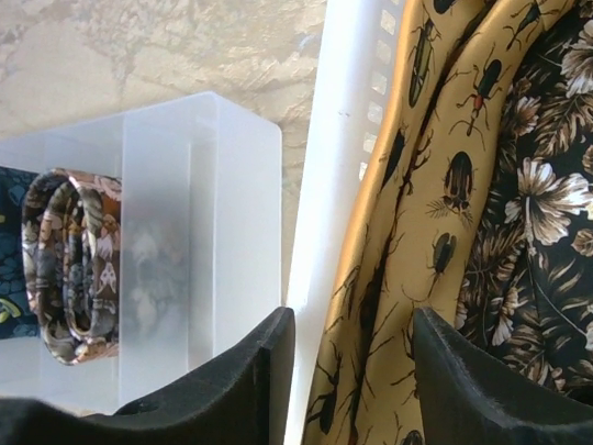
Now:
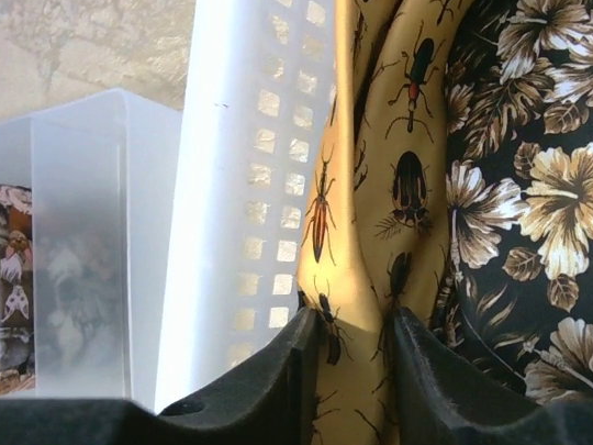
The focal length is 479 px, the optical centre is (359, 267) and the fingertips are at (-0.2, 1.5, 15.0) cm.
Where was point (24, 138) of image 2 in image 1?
[111, 135]
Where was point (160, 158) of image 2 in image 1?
[239, 155]
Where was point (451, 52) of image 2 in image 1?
[517, 72]
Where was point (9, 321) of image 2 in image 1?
[102, 293]
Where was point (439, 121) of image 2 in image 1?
[494, 132]
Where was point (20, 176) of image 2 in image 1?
[103, 168]
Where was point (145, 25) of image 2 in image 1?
[218, 36]
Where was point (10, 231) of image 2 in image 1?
[104, 214]
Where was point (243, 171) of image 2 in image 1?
[356, 169]
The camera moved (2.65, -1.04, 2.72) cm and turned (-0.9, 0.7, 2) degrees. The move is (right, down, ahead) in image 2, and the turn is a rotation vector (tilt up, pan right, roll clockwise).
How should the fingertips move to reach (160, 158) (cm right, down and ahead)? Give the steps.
In image 1: (239, 155)
Lens distortion: small
Corrected for the turn = (239, 155) rotated by (0.9, -0.7, -2) degrees = (228, 151)
Shift in x = 228 - 160 = 68 px
Pixels from centre = 228 - 359 = -131 px
Depth = (focal length * move right - pixels from centre * move ahead) / shift = (479 * 2.65 - (-131) * 2.72) / 68 = (1269.35 - (-356.32)) / 68 = 1625.67 / 68 = 23.9 cm
Right of the camera = (x - centre x) * depth / focal length = (160 - 359) * 23.9 / 479 = -9.9 cm
Down from the camera = (y - centre y) * depth / focal length = (158 - 267) * 23.9 / 479 = -5.4 cm
Offset = (right, down, depth) - fingertips = (-9.9, -5.4, 23.9) - (-0.2, 1.5, 15.0) = (-9.7, -6.9, 8.9) cm
Would the fingertips close on that exact spot? no
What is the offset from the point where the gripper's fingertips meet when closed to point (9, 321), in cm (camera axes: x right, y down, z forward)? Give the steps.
In image 1: (102, 293)
Lens distortion: small
Corrected for the turn = (102, 293) rotated by (0.9, -0.7, -2) degrees = (96, 295)
Shift in x = 96 - 9 = 87 px
Pixels from centre = 96 - 359 = -263 px
Depth = (focal length * move right - pixels from centre * move ahead) / shift = (479 * 2.65 - (-263) * 2.72) / 87 = (1269.35 - (-715.36)) / 87 = 1984.71 / 87 = 22.8 cm
Right of the camera ~ -16.9 cm
Down from the camera ~ 2.6 cm
Offset = (right, down, depth) - fingertips = (-16.9, 2.6, 22.8) - (-0.2, 1.5, 15.0) = (-16.7, 1.1, 7.8) cm
Would the fingertips close on that exact spot? no
